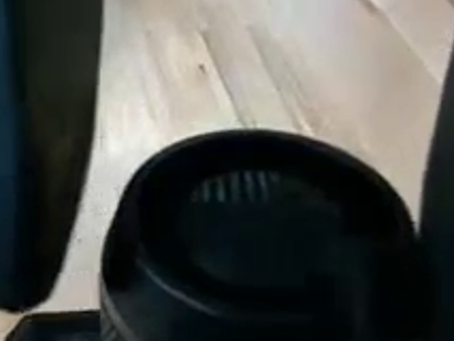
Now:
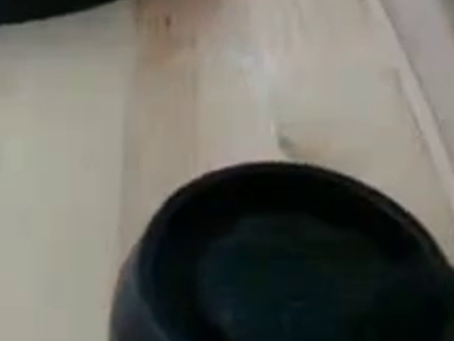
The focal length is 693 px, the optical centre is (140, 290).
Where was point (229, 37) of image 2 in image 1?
hidden
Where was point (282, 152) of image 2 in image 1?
hidden
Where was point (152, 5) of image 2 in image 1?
out of view
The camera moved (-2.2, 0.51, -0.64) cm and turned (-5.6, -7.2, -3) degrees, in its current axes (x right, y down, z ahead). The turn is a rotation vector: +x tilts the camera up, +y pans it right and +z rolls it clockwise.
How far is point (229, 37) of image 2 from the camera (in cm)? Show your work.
In image 1: hidden, so can't triangulate
Depth by eye ≈ 26.3 cm
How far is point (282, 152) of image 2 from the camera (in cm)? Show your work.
In image 1: hidden, so can't triangulate
Depth by eye ≈ 22.0 cm
